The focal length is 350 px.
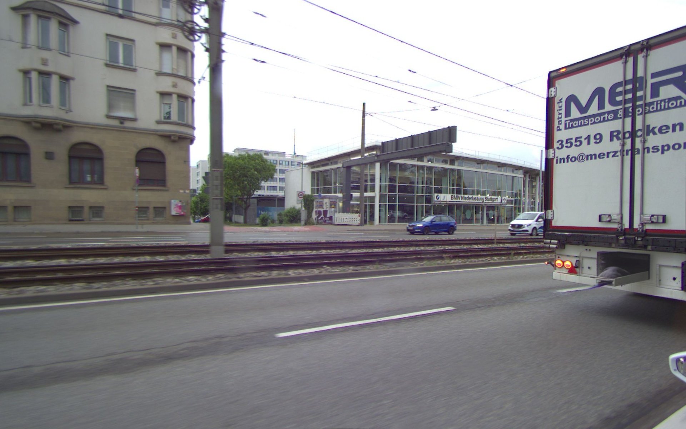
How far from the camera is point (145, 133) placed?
2406 centimetres

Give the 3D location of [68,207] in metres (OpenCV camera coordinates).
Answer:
(-17.64, -0.58, 22.36)

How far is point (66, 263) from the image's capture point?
7.73 metres

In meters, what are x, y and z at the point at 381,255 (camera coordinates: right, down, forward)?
(1.22, 1.23, 11.86)

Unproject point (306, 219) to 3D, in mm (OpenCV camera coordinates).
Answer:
(-3614, 204, 32149)

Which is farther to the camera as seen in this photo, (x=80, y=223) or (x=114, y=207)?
(x=114, y=207)

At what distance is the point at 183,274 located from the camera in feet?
24.6

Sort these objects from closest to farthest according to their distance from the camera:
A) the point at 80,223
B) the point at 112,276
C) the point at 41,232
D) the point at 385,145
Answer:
the point at 112,276 → the point at 41,232 → the point at 80,223 → the point at 385,145

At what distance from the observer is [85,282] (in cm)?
638

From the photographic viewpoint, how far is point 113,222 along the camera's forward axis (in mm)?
22639

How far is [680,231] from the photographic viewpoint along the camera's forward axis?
13.8ft

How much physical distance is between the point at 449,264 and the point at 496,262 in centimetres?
197

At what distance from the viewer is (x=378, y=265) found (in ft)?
31.0

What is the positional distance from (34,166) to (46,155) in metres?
0.86

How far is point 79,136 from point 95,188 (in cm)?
328

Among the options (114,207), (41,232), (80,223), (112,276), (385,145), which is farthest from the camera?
(385,145)

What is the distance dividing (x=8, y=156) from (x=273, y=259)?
2145cm

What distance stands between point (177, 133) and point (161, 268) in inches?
802

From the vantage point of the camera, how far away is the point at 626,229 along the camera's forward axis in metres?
4.64

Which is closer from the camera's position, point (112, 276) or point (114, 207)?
point (112, 276)

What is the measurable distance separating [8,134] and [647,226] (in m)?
29.0

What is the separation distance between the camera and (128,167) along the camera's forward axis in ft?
77.4

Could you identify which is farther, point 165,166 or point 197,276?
point 165,166
